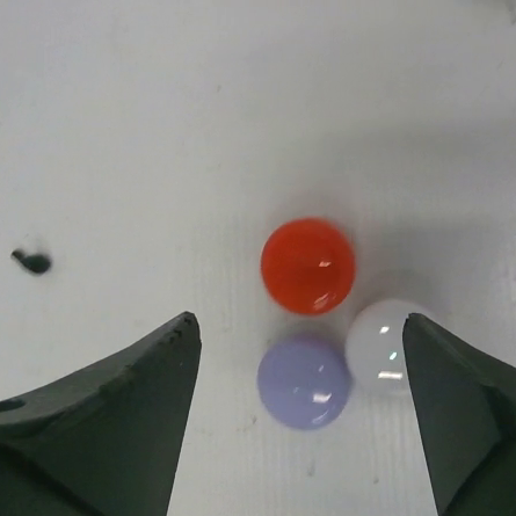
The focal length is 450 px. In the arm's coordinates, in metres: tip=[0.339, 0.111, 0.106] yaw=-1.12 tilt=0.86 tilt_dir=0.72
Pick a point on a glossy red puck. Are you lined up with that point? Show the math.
Glossy red puck: at (309, 266)
Spot straight below the gripper: (351, 296)
Offset right in the image ≈ -0.020 m
Offset up in the image ≈ 0.016 m
Image right, in the arm's axes = (cos(yaw), sin(yaw)) = (cos(-1.12), sin(-1.12)) = (0.436, -0.900)
Image up, in the arm's axes = (-sin(yaw), cos(yaw)) = (0.900, 0.436)
Move = offset right × image right + offset up × image up = -0.020 × (0.436, -0.900) + 0.016 × (0.900, 0.436) = (0.006, 0.025) m
Goal = tip + move = (0.339, 0.111) + (0.006, 0.025) = (0.345, 0.136) m
Length of the move = √(0.006² + 0.025²) = 0.026 m
Lined up (within 0.02 m)? 0.026 ≥ 0.02, so no
